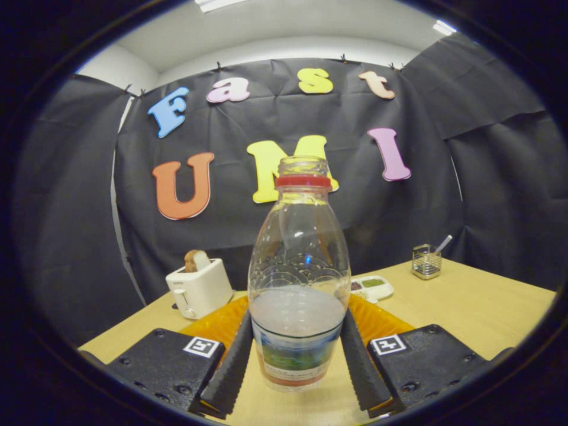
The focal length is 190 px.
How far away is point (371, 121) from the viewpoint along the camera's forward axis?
2.562 ft

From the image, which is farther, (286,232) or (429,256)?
(429,256)

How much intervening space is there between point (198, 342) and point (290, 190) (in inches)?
3.92

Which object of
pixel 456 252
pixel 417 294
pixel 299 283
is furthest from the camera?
pixel 456 252

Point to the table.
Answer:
[472, 302]

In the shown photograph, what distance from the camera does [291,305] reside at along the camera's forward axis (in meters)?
0.09

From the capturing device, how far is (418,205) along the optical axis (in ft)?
2.43

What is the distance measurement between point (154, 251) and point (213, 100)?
884 millimetres

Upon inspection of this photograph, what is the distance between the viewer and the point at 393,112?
77.4cm

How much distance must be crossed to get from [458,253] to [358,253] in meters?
0.65

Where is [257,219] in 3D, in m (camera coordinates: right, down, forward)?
(-0.100, 0.026, 0.732)

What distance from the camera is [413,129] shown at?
30.40 inches

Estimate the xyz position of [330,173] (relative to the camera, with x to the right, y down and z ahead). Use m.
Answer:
(0.186, -0.184, 0.753)

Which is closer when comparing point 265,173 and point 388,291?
point 388,291

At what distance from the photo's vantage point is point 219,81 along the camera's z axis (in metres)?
0.81

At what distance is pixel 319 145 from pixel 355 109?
0.33 meters

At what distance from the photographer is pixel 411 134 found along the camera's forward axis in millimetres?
771

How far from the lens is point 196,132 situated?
77.5 centimetres
